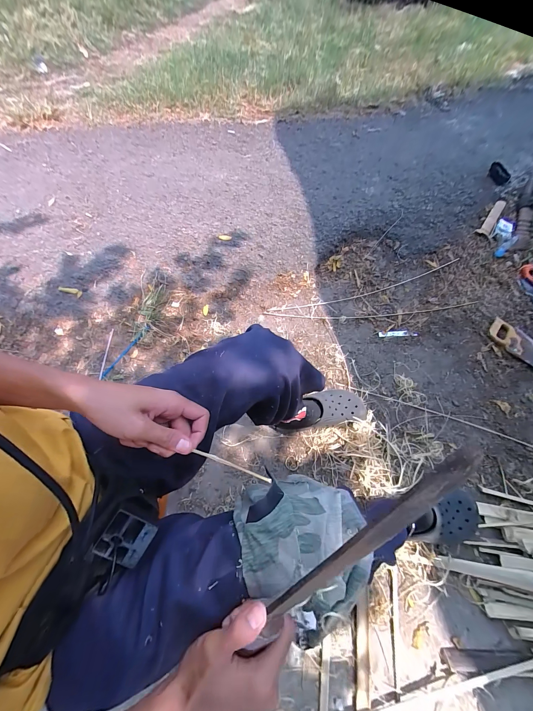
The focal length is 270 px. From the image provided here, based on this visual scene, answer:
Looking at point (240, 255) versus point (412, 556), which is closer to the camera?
point (412, 556)

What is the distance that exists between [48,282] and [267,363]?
44.56 inches

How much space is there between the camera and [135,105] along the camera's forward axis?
187.6 cm

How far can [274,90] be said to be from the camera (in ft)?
5.986

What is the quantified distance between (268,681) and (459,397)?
3.266 feet

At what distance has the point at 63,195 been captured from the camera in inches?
49.71

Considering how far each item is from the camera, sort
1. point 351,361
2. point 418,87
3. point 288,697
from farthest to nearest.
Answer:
point 418,87
point 351,361
point 288,697

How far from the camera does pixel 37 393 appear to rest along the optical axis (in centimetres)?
30.1

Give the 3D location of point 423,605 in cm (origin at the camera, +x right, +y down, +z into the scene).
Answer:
(39.9, 63.4, 68.4)

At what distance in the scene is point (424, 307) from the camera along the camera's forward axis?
3.737 ft

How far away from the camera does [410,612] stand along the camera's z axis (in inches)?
26.69

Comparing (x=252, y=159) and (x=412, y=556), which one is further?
(x=252, y=159)

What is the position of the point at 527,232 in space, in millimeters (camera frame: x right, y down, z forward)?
(1199, -563, 1259)

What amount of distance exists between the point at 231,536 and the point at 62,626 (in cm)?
22.2

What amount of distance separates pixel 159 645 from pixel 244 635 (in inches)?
5.72

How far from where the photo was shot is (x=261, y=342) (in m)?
0.373

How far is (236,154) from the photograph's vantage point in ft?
4.958

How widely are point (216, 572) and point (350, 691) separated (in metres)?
0.584

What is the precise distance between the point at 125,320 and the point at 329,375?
777 millimetres

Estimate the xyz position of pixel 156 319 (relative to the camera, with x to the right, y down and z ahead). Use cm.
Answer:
(-41.5, -13.3, 102.5)

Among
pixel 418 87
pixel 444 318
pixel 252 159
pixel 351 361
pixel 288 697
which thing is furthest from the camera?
pixel 418 87

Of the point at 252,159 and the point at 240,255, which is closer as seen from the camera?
the point at 240,255

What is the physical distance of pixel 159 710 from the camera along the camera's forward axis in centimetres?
25.0
